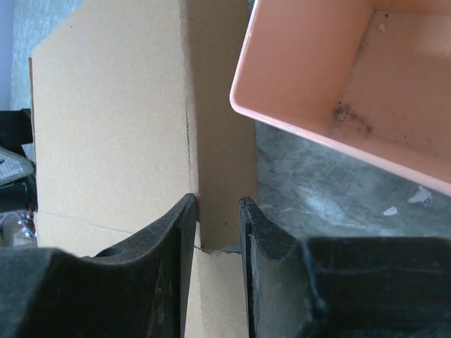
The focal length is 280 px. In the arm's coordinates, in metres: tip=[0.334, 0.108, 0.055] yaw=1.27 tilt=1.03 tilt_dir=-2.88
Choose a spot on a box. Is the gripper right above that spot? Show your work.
Box: pixel (349, 75)
Where the gripper would land: (275, 188)
Error right in the picture ≈ 0.048 m
Error up in the picture ≈ 0.066 m
Picture right, in the arm's axes = (cos(yaw), sin(yaw)) = (cos(1.27), sin(1.27)) = (0.296, 0.955)
Picture up, in the arm's axes = (-sin(yaw), cos(yaw)) = (-0.955, 0.296)
Move = error right * picture right + error up * picture up = 0.048 * (0.296, 0.955) + 0.066 * (-0.955, 0.296) = (-0.049, 0.065) m
Goal = tip + move = (0.334, 0.108) + (-0.049, 0.065) = (0.285, 0.173) m
Distance to move = sqrt((-0.049)^2 + 0.065^2) = 0.081 m
Lined up (within 0.02 m)? 0.081 >= 0.02, so no
